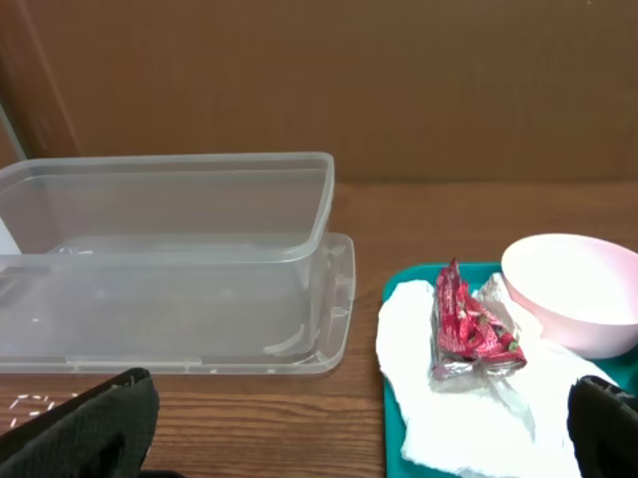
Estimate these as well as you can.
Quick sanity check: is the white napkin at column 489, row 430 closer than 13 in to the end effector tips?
yes
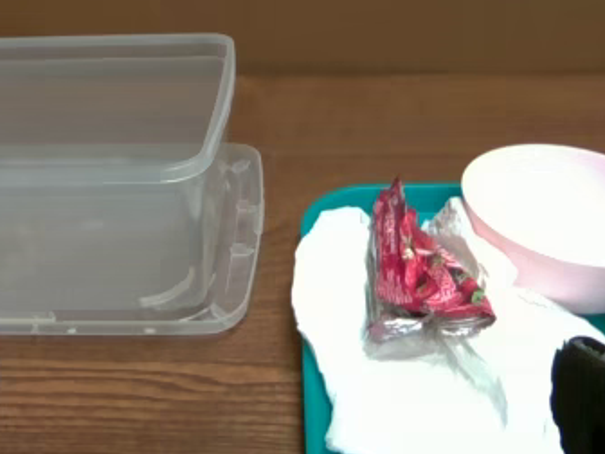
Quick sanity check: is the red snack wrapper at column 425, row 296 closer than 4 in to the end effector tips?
no
